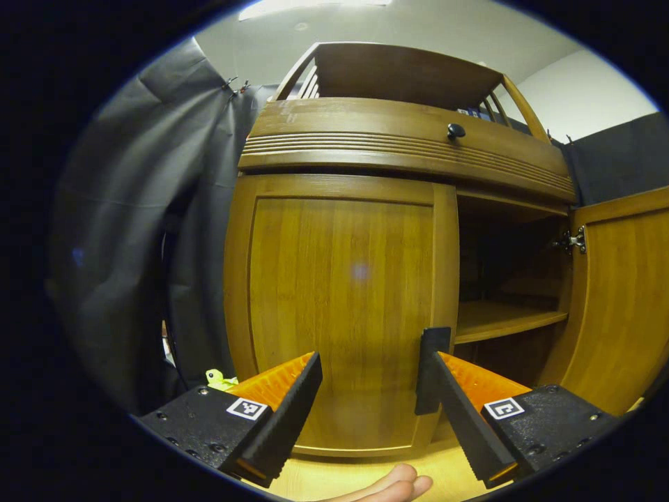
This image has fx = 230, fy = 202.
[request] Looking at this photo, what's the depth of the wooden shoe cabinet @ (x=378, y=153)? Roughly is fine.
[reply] 23 cm, roughly.
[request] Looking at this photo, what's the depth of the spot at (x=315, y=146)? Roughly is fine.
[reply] 23 cm, roughly.
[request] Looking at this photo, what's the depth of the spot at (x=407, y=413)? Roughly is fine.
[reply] 20 cm, roughly.
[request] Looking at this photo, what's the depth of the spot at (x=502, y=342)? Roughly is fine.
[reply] 42 cm, roughly.
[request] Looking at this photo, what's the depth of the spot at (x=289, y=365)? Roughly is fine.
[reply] 13 cm, roughly.
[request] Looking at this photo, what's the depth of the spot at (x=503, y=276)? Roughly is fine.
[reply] 44 cm, roughly.
